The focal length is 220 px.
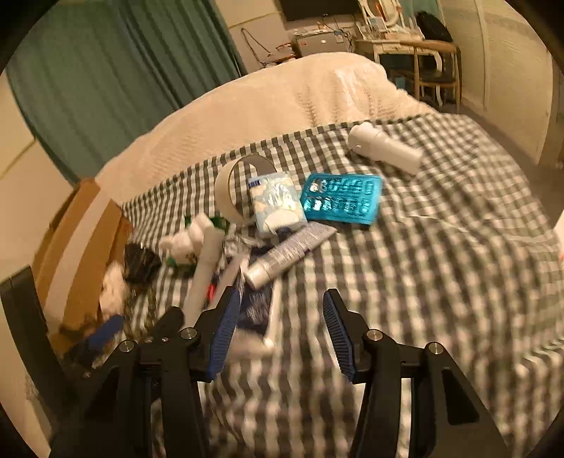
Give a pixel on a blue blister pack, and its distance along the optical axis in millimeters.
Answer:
(344, 203), 221 millimeters

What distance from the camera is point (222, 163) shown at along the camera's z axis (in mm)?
336

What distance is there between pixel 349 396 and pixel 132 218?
48.1 cm

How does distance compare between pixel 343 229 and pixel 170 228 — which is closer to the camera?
pixel 343 229

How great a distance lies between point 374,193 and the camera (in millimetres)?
212

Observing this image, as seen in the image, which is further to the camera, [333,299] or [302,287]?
[302,287]

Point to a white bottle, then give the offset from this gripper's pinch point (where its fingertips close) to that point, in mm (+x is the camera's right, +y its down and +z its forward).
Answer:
(384, 146), offset (122, -144, 94)

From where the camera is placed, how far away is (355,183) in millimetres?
228

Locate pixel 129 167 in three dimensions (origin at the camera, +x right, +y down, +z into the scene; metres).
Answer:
(-0.422, -0.191, 0.469)

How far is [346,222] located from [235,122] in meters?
0.311

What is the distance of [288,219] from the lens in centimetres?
21.9

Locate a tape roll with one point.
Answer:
(233, 190)

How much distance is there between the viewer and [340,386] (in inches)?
4.88

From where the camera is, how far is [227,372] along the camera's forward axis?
0.519 feet

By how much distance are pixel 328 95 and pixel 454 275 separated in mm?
378

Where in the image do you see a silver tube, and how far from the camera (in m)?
[289, 254], 0.199 m

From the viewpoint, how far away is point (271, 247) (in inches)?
8.45

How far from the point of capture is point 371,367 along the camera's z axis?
6.1cm

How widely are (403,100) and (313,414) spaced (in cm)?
46.2

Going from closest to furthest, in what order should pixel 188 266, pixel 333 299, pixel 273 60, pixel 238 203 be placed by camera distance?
pixel 333 299 < pixel 188 266 < pixel 238 203 < pixel 273 60

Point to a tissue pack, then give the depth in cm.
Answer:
(277,204), 22.7 cm

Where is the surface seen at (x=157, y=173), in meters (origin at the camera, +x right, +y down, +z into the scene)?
(-0.273, -0.138, 0.405)
